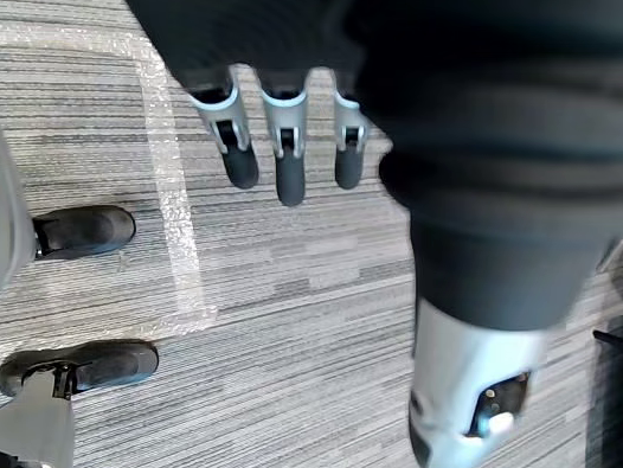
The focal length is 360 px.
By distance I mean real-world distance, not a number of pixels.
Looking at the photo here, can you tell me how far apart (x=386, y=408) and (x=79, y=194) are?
676 millimetres

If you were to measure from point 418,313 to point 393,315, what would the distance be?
70.4 centimetres

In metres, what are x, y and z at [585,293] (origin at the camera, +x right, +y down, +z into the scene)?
(0.819, 0.176, 1.022)

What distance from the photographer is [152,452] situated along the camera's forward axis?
0.563m

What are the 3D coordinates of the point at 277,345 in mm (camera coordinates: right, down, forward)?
(-59, 200, 635)

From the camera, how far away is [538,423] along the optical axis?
957mm

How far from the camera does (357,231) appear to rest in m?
0.690

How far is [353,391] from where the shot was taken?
2.306ft

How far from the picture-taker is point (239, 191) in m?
0.594

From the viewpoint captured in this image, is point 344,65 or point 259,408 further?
point 259,408

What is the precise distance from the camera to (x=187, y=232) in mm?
566

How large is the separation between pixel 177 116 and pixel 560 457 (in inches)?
53.89

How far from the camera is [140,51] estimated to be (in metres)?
0.534

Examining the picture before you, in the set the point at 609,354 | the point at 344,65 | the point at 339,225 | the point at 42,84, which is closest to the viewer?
the point at 344,65

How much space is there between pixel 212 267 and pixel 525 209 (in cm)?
57.0

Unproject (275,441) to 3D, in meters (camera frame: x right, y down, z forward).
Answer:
(-0.066, 0.382, 0.643)

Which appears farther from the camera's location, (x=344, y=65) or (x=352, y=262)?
(x=352, y=262)

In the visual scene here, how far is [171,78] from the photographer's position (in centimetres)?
55.1

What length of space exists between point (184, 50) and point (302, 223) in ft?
1.859

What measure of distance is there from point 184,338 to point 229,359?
0.084 m

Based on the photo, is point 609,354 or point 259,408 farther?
point 609,354

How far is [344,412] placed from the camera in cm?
69.7

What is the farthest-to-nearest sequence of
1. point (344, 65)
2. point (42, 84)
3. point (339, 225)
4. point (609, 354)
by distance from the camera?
1. point (609, 354)
2. point (339, 225)
3. point (42, 84)
4. point (344, 65)
